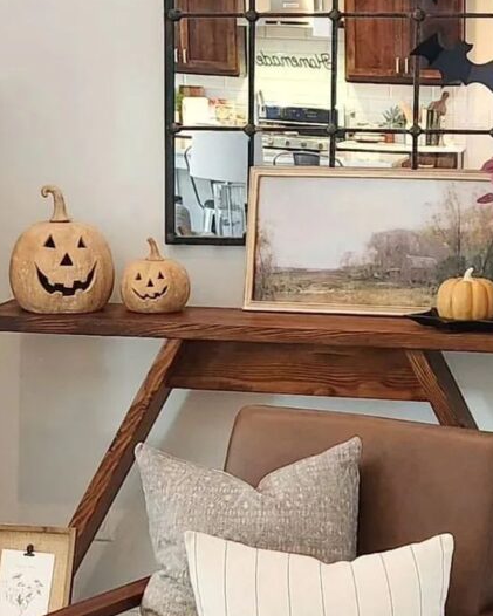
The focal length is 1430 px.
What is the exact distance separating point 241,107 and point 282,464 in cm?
100

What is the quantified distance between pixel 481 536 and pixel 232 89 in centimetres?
130

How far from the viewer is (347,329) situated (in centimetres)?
309

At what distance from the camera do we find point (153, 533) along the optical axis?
8.60 ft

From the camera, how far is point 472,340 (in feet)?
9.84

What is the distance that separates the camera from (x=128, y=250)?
3464 mm

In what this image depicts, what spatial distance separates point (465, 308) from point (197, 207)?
28.2 inches

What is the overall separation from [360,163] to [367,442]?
87cm

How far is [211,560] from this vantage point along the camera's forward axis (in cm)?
242

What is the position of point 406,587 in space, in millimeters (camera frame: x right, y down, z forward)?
(266, 462, 2385)

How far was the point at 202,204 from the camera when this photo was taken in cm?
341

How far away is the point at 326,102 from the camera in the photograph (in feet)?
10.9

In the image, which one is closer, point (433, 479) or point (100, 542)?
point (433, 479)

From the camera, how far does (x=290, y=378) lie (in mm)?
3284

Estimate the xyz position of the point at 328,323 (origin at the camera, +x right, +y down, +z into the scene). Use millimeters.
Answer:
(181, 35, 3157)

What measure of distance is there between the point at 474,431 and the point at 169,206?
110cm

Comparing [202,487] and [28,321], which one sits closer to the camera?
[202,487]

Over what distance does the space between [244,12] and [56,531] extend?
1.29m

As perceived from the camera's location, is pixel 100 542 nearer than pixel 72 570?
No

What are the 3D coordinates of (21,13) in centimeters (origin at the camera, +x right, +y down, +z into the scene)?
(-54, -71, 343)

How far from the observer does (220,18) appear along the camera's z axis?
3.32 metres
